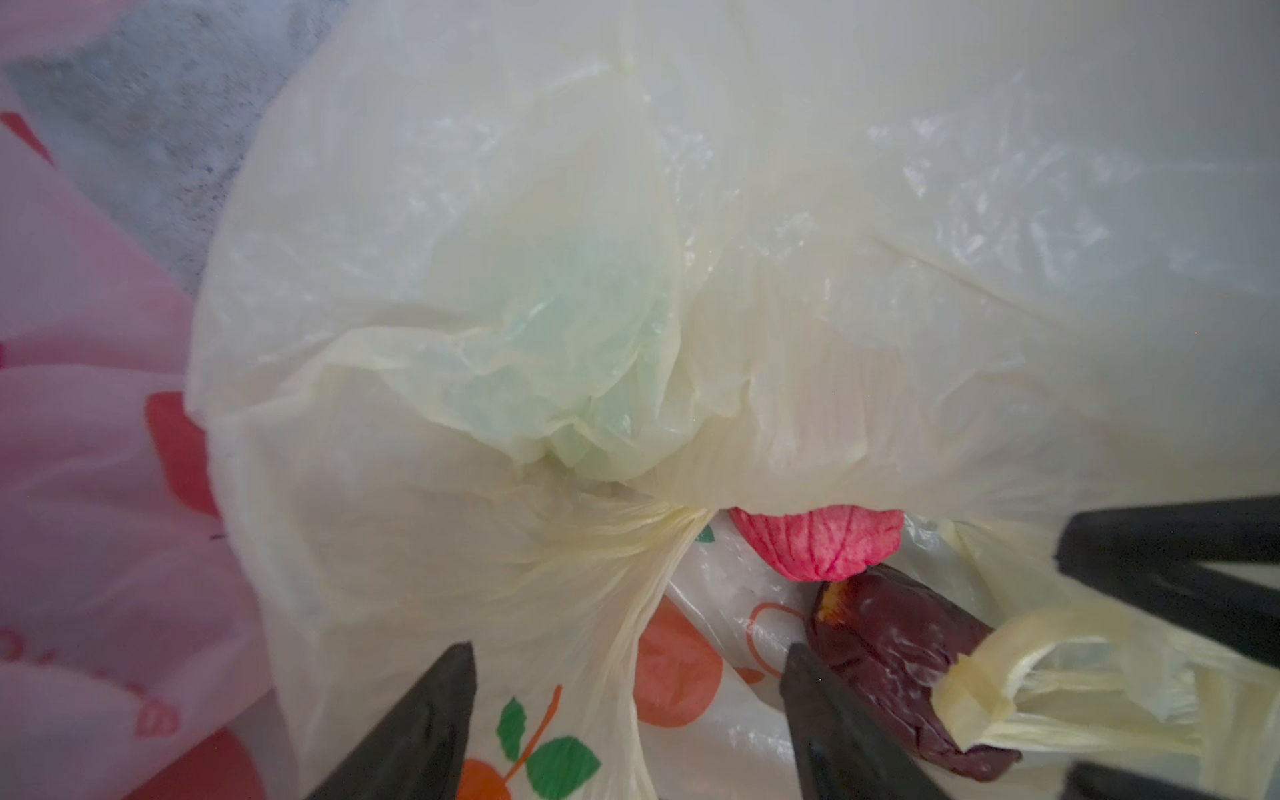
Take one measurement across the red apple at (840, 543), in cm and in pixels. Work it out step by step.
Real size ≈ 5.4 cm
Endpoints: (748, 543), (900, 543)
Apparent size = 900 - 748 = 152 px
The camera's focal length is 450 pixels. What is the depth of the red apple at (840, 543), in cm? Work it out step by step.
Distance = focal length · real size / apparent size = 450 · 5.4 / 152 = 16.0 cm
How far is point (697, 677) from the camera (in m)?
0.163
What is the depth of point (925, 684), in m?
0.161
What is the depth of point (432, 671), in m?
0.083
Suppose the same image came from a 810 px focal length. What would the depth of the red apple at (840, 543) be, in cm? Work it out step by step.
Distance = focal length · real size / apparent size = 810 · 5.4 / 152 = 28.8 cm
